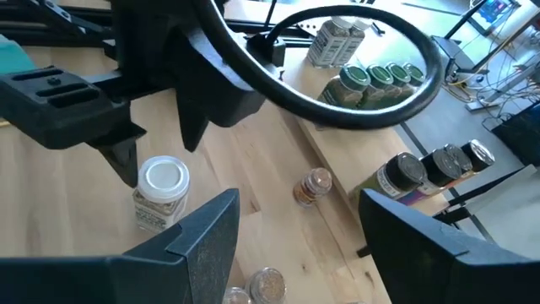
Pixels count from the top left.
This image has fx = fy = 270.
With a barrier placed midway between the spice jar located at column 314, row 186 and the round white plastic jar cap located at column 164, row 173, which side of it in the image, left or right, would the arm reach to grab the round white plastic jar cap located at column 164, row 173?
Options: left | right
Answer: left
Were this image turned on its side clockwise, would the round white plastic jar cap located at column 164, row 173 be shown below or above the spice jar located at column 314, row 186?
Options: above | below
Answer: above
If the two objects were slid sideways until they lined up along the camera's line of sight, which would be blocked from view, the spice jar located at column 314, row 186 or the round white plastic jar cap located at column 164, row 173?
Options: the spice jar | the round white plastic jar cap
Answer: the spice jar
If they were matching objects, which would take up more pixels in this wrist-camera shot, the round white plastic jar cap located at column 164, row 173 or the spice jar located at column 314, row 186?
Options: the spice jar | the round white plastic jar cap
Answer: the round white plastic jar cap
